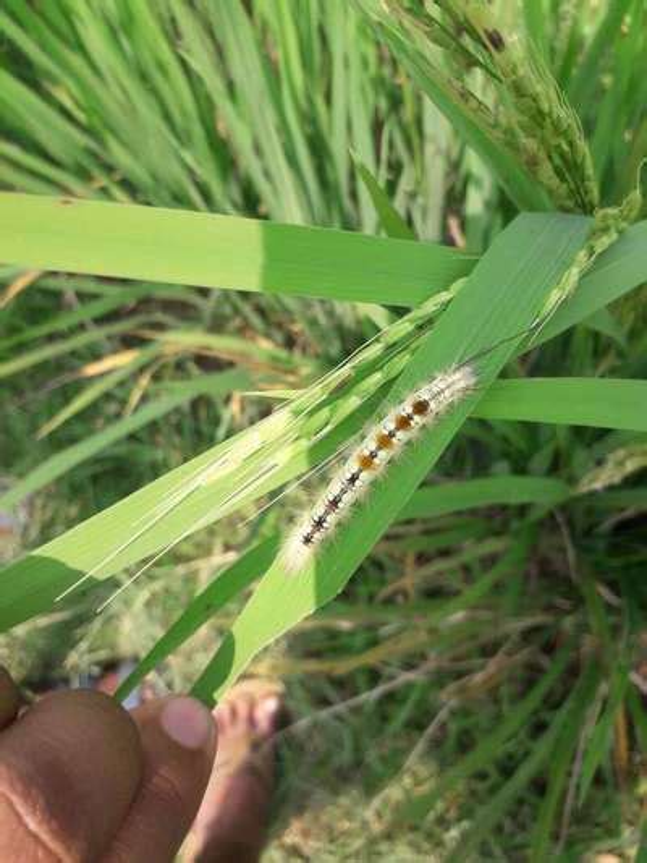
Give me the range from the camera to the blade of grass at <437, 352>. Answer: 0.200 m
